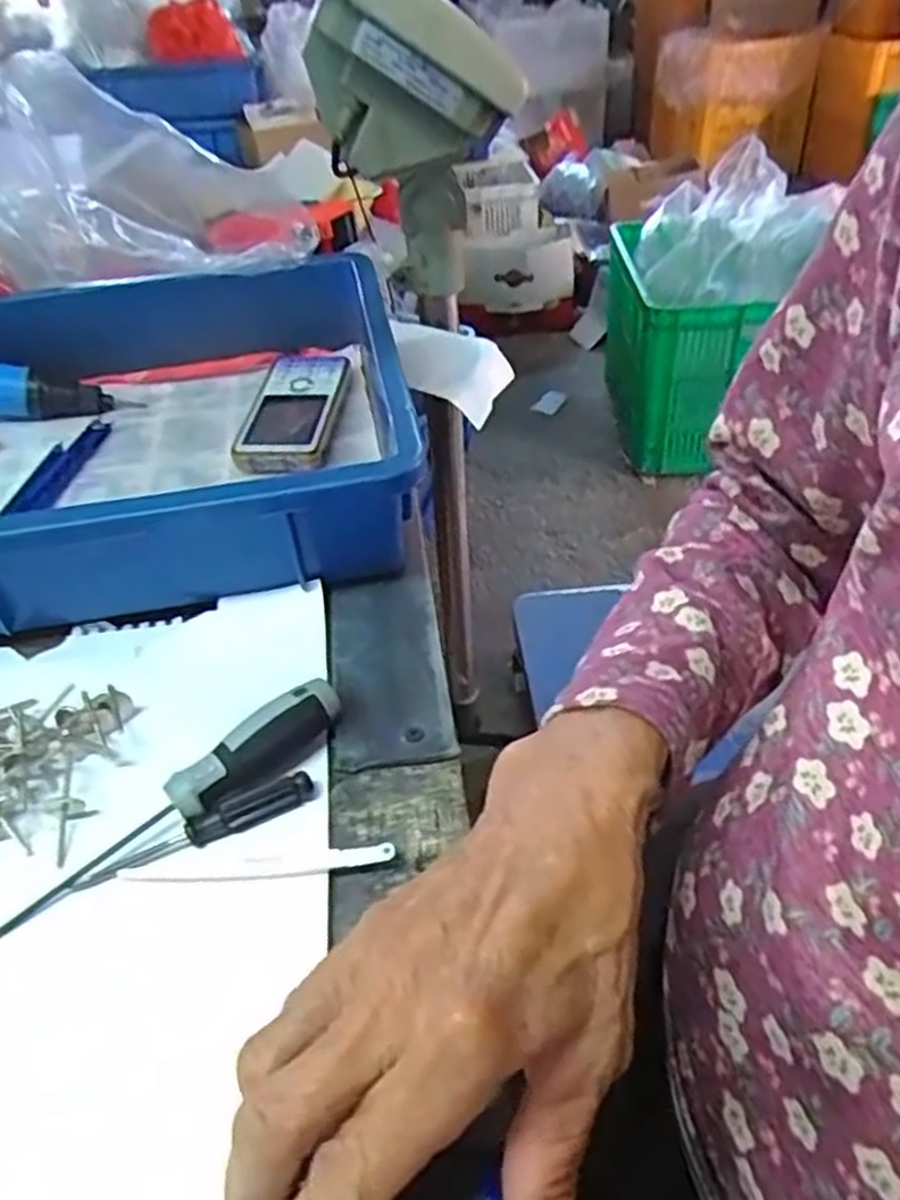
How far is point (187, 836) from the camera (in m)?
0.31
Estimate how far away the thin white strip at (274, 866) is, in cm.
30.1
